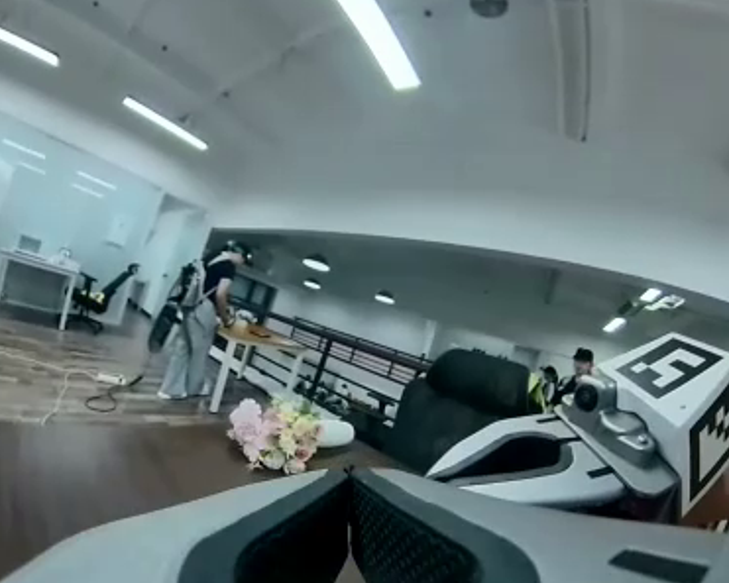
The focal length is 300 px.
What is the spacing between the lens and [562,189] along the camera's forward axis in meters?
2.342

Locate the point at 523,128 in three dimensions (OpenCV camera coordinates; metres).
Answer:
(1.568, -1.615, 2.616)

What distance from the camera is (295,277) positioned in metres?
5.064

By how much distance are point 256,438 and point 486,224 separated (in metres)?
2.621

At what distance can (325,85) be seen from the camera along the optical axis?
306.7 centimetres

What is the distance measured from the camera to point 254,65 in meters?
2.916

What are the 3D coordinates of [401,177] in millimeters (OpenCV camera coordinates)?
(414, -1244, 3175)

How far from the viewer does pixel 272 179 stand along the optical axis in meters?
4.362

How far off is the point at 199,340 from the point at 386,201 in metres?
2.351

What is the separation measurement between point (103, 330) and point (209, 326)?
2.497 m

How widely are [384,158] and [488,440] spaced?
3.575m

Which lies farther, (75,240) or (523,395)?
(75,240)

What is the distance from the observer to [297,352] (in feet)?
10.300

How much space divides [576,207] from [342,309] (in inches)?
140.40

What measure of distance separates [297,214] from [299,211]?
5.8cm

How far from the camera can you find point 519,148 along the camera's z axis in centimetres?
260.2

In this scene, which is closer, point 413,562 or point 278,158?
point 413,562

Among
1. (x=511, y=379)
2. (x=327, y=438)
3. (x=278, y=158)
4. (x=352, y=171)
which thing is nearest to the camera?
(x=327, y=438)

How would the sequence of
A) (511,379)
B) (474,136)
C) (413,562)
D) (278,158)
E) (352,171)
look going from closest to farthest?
(413,562), (511,379), (474,136), (352,171), (278,158)

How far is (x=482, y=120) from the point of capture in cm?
283.9

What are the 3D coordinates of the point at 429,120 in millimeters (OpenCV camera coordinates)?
(745, -1927, 3140)

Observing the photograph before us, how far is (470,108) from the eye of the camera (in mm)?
2806

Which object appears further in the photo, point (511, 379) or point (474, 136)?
point (474, 136)
